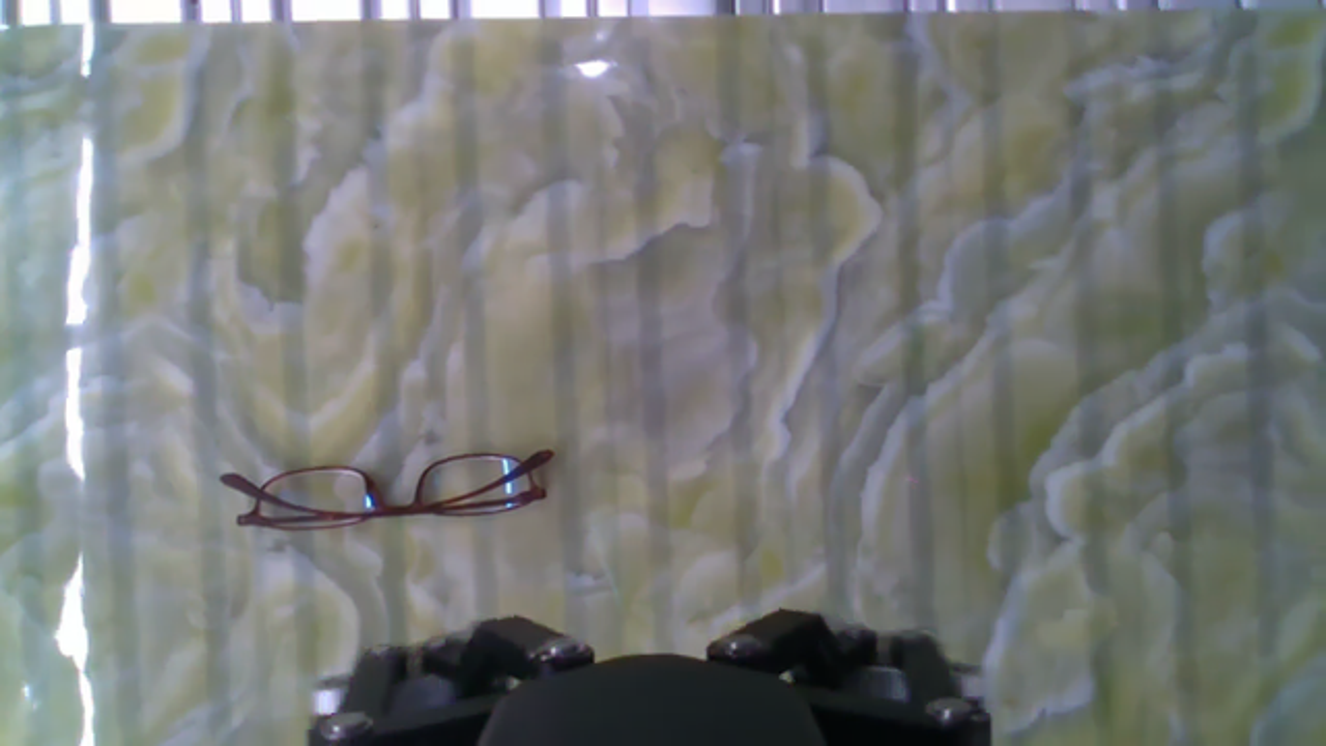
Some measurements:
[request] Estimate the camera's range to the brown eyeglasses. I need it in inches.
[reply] 16.4
